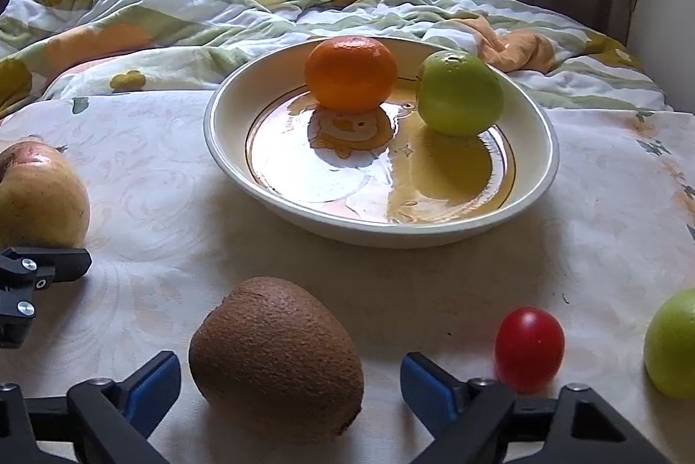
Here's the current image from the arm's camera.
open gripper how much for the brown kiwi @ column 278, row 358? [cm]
That'd be about 5.2cm.
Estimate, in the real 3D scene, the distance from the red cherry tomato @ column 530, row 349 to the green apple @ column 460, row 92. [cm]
About 14.0cm.
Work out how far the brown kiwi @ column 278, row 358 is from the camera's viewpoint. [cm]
I'd say 11.0cm.
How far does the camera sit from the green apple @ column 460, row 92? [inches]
Somewhere near 8.2in.
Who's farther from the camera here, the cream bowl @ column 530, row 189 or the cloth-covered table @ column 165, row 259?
The farther one is the cloth-covered table.
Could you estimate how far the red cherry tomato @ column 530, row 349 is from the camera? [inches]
The red cherry tomato @ column 530, row 349 sits about 5.4in away.
